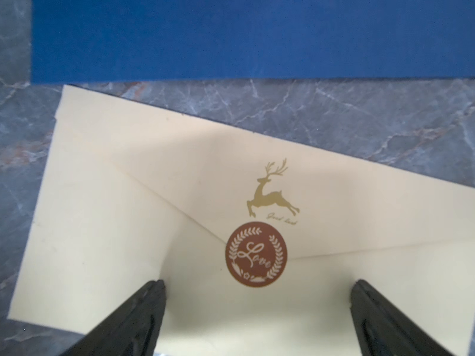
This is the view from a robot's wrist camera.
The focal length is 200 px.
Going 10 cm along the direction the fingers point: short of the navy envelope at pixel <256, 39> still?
No
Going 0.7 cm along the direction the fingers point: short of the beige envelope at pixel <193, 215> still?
Yes
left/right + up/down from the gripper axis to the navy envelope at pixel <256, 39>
Left by 0.2 cm and up by 10.0 cm
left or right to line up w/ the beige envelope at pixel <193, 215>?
left
